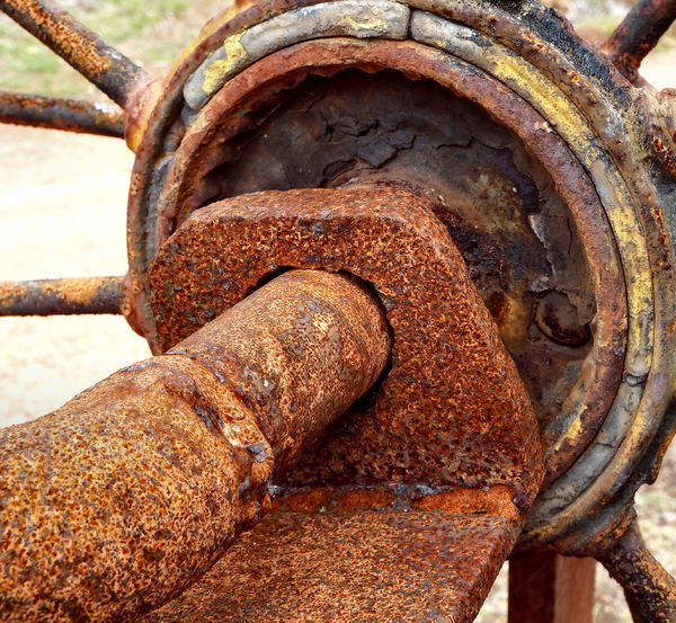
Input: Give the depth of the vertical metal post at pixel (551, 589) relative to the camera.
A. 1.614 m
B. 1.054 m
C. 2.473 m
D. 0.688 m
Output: D
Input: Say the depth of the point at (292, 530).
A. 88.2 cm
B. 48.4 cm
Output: B
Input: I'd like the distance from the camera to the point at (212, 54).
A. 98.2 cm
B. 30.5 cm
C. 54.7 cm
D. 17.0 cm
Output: C
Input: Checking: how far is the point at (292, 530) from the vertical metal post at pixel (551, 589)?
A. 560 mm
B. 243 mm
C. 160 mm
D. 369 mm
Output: B
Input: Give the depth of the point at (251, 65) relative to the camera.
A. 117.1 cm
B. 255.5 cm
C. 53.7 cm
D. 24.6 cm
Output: C
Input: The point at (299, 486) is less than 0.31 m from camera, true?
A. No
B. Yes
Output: A
